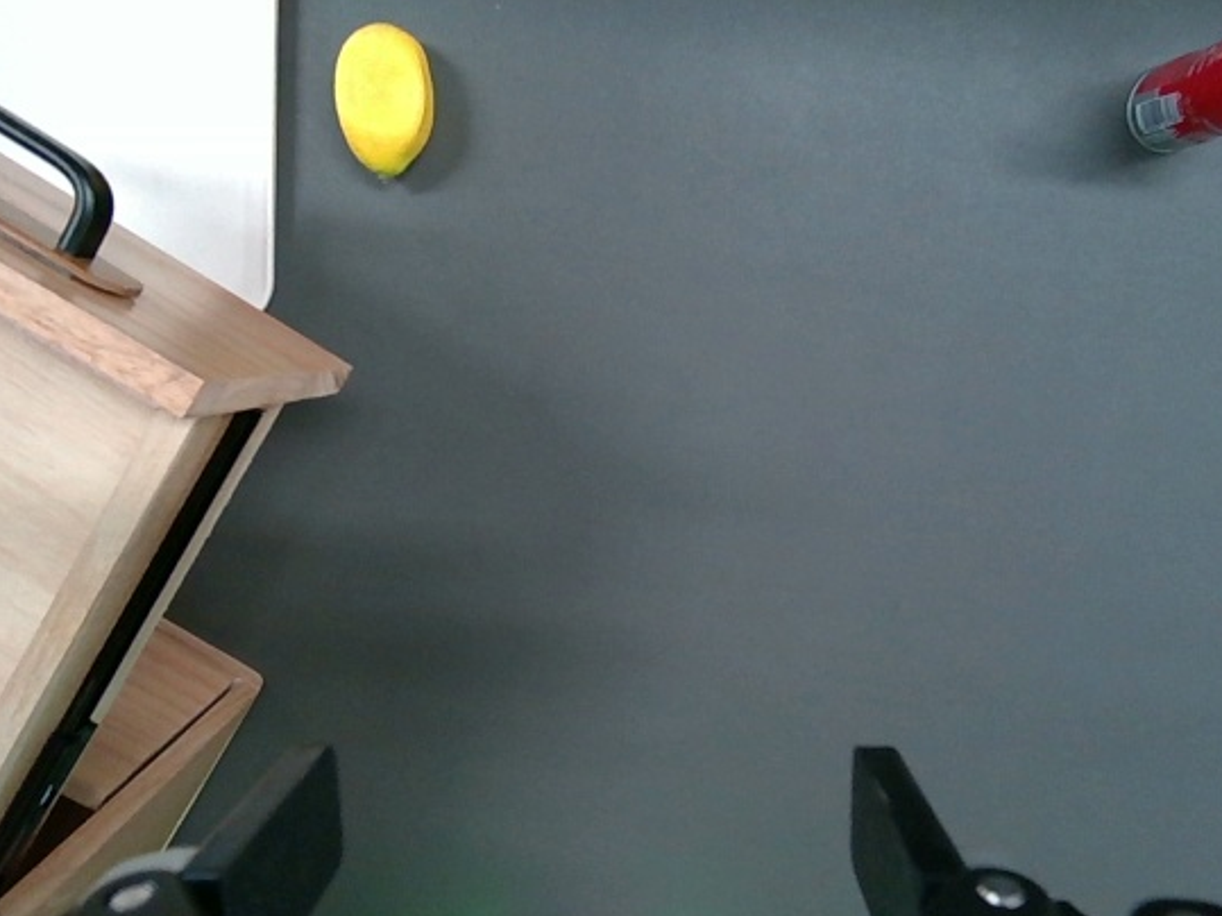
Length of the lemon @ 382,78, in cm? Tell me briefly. Roughly 8.5 centimeters at its longest.
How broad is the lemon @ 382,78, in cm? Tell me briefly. Approximately 5.6 centimeters.
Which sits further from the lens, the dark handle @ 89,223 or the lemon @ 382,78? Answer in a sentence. The lemon is more distant.
